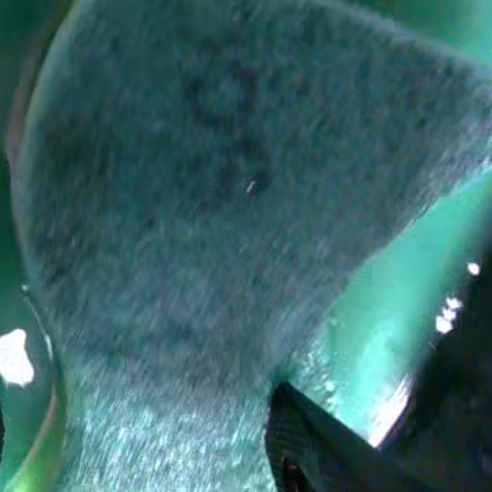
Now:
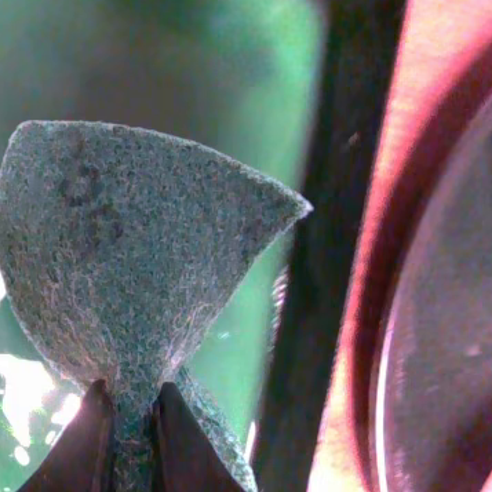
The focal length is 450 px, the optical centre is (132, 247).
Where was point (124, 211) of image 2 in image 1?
moved
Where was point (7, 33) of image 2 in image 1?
out of view
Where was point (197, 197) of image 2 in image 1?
moved
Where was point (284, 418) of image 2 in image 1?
[457, 408]
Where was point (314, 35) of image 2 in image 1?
out of view
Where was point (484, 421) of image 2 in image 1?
out of view
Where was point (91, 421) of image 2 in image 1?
on the gripper
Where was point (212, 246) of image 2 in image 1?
moved
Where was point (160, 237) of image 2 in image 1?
moved
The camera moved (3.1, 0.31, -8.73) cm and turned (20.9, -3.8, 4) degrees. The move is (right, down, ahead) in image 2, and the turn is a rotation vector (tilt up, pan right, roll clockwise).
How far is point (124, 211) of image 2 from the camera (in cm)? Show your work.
Same point in image 1: it moved, so can't triangulate
Depth by eye ≈ 8.8 cm
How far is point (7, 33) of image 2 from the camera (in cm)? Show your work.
Same point in image 1: out of view, so can't triangulate
Depth by eye ≈ 16.0 cm
